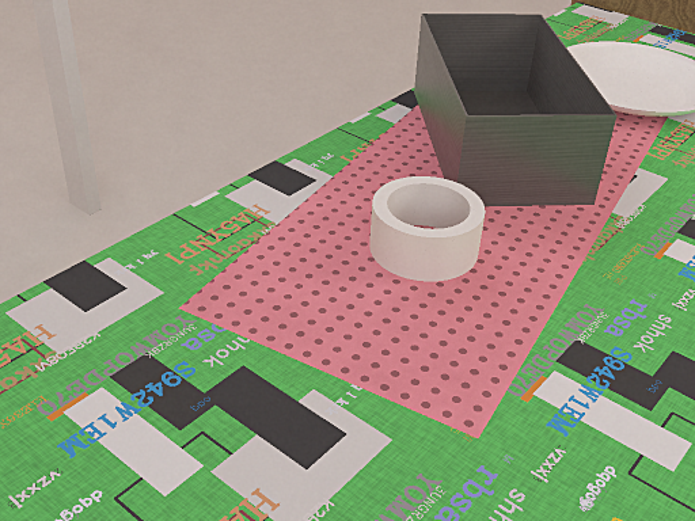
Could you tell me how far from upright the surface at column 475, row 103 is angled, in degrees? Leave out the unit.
90
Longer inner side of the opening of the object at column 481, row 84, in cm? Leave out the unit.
26.3
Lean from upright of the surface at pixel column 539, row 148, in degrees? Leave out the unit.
0
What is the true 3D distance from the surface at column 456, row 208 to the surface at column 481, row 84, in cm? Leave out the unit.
32.9
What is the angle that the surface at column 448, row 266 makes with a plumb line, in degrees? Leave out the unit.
0
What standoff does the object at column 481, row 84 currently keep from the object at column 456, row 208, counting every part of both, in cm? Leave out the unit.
3.0
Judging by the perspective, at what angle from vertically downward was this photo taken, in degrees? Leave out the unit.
53
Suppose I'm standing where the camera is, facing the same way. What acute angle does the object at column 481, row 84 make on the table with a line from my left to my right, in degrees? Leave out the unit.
85
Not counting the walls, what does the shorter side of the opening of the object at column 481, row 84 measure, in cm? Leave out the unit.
14.4
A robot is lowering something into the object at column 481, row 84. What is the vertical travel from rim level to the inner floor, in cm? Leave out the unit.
10.0
